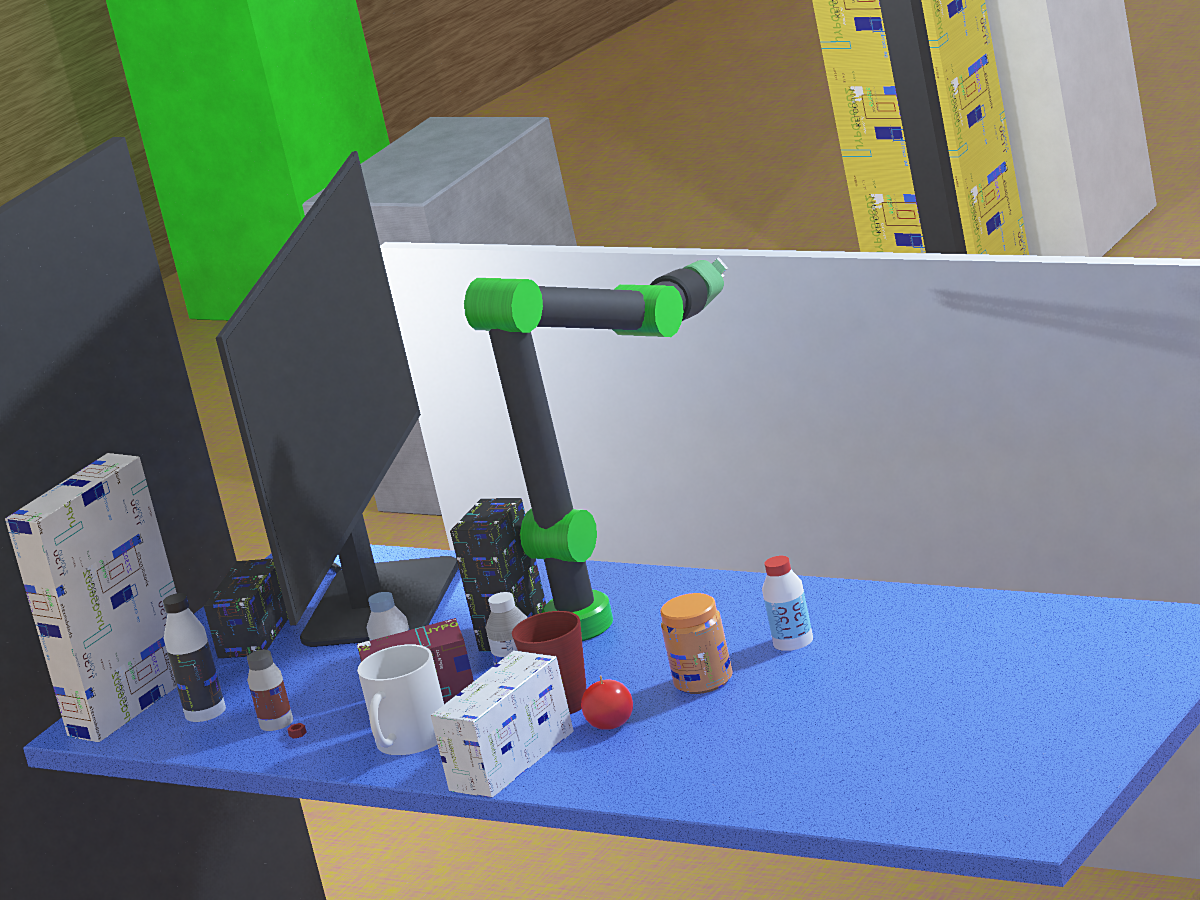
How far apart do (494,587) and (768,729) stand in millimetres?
467

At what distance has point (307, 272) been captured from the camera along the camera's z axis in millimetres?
5025

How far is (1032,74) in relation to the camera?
23.923ft

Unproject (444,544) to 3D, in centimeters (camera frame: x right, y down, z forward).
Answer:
(-26.5, 16.1, 685.7)

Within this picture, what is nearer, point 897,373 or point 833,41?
point 897,373

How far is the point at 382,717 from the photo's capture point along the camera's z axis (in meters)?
4.760

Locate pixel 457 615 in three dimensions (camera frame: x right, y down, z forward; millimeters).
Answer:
(-181, 210, 5104)

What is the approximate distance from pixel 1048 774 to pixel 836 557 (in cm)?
104.5

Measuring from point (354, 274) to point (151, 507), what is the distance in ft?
1.399

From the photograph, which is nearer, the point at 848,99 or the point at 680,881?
the point at 680,881

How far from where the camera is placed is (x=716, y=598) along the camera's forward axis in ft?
16.382

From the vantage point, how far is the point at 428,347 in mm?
5632

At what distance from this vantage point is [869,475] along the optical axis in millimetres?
5324

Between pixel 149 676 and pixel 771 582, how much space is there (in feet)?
2.679

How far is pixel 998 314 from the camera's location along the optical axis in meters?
5.104

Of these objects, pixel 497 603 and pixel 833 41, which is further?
pixel 833 41

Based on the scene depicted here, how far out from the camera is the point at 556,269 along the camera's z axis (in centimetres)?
544.9
